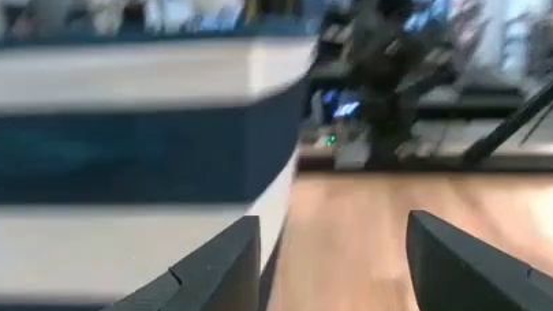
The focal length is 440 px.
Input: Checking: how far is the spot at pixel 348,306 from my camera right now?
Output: 15.8 inches.
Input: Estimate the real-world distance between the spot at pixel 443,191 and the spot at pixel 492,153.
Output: 7.5 inches.
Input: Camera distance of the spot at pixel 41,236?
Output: 11.1 inches.
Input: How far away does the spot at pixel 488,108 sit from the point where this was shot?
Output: 45.3 inches.
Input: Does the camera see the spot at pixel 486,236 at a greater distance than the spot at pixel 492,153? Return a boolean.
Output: False
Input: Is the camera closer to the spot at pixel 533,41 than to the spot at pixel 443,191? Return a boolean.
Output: False
